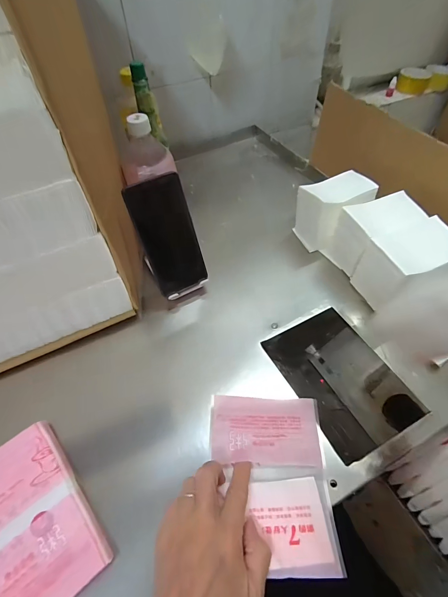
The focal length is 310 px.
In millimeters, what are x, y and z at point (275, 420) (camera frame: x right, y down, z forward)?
(59, 141, 360)

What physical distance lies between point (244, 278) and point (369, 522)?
81.3 cm

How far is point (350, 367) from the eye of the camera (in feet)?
1.771

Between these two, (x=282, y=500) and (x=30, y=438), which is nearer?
(x=282, y=500)

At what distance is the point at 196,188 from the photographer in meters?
0.663

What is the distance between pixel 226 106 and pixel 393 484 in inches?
30.39

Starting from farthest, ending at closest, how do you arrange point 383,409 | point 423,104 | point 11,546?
point 423,104 > point 383,409 > point 11,546

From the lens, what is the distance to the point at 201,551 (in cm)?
25.3

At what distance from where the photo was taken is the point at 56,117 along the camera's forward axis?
25.9 centimetres

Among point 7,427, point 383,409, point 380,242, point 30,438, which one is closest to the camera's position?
point 30,438

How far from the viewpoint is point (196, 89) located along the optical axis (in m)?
0.657

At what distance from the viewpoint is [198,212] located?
1.991ft

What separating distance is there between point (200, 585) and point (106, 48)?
2.416 ft

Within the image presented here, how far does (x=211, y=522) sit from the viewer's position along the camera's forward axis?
0.872ft

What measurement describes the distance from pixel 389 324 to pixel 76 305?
40.6 centimetres

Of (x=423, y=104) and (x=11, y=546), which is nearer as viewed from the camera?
(x=11, y=546)

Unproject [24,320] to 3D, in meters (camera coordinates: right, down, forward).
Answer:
(-0.248, 0.027, 0.386)

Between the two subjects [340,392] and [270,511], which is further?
[340,392]

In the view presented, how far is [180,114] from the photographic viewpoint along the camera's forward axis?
669 millimetres

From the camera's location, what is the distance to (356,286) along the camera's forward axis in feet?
1.526

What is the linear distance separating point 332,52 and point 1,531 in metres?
1.155

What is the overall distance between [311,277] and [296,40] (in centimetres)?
55.8

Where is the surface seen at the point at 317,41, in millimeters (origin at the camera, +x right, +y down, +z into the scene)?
(209, -572, 692)
